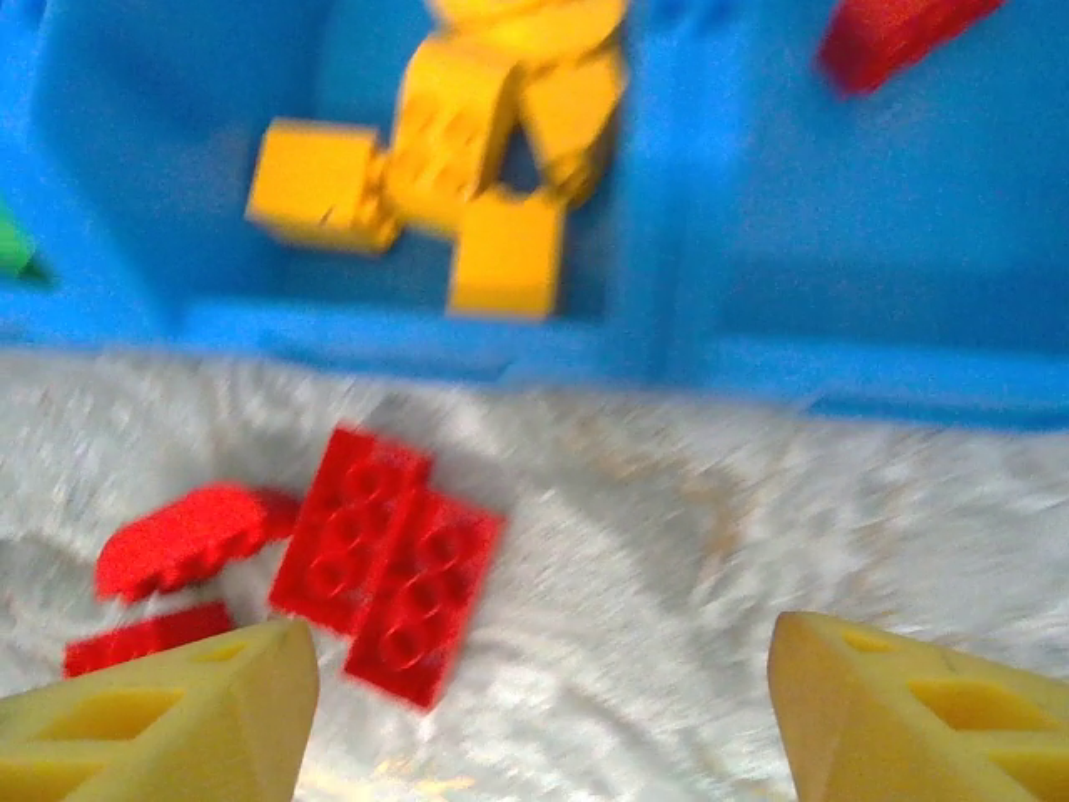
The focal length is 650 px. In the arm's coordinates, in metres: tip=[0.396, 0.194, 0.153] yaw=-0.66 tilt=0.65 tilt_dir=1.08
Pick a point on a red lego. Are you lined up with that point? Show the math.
Red lego: at (877, 37)
Spot straight below the gripper: (594, 582)
Gap right in the image: about 0.098 m
Gap up in the image: about 0.164 m
Image right, in the arm's axes = (cos(yaw), sin(yaw)) = (cos(-0.66), sin(-0.66)) = (0.790, -0.613)
Image up, in the arm's axes = (-sin(yaw), cos(yaw)) = (0.613, 0.790)
Move = gap right * image right + gap up * image up = 0.098 * (0.790, -0.613) + 0.164 * (0.613, 0.790) = (0.178, 0.069) m
Target = tip + move = (0.396, 0.194) + (0.178, 0.069) = (0.574, 0.263) m
Distance to move = sqrt(0.178^2 + 0.069^2) = 0.191 m
Lined up (within 0.02 m)? 0.191 >= 0.02, so no
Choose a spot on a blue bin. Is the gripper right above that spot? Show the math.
Blue bin: at (810, 249)
Spot straight below the gripper: (594, 582)
Gap right in the image: about 0.081 m
Gap up in the image: about 0.111 m
Image right, in the arm's axes = (cos(yaw), sin(yaw)) = (cos(-0.66), sin(-0.66)) = (0.790, -0.613)
Image up, in the arm's axes = (-sin(yaw), cos(yaw)) = (0.613, 0.790)
Move = gap right * image right + gap up * image up = 0.081 * (0.790, -0.613) + 0.111 * (0.613, 0.790) = (0.132, 0.038) m
Target = tip + move = (0.396, 0.194) + (0.132, 0.038) = (0.528, 0.232) m
Distance to move = sqrt(0.132^2 + 0.038^2) = 0.137 m
Lined up (within 0.02 m)? 0.137 >= 0.02, so no
